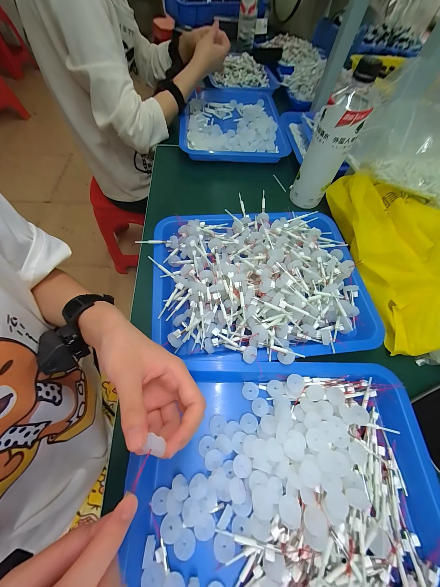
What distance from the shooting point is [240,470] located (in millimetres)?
232

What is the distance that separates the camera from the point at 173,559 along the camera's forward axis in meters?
0.205

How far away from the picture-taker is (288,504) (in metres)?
0.213

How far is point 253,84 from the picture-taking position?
2.360 ft

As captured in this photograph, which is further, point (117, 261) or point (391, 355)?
point (117, 261)

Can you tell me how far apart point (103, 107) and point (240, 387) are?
2.010 feet

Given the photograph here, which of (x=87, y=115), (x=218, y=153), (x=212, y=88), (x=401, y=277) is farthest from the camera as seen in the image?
(x=212, y=88)

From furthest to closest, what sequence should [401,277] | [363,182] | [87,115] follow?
[87,115]
[363,182]
[401,277]

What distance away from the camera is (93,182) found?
777mm

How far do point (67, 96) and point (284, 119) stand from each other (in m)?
0.563

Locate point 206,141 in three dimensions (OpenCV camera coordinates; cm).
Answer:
(-3.4, -37.1, 51.8)

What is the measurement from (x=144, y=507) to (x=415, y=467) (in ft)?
0.983

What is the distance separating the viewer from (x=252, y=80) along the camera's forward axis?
710 millimetres

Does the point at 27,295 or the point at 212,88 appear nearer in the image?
the point at 27,295

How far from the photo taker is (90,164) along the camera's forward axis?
0.689 meters

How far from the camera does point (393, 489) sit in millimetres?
234

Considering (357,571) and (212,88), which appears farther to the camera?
(212,88)

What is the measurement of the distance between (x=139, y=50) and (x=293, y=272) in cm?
83.1

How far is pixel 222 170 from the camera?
1.653 feet

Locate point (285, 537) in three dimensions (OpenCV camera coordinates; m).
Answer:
(0.065, 0.244, 0.211)

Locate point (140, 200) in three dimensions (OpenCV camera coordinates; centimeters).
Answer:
(-28.4, -33.2, 75.3)

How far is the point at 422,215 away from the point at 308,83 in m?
0.604

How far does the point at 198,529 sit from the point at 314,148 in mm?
546
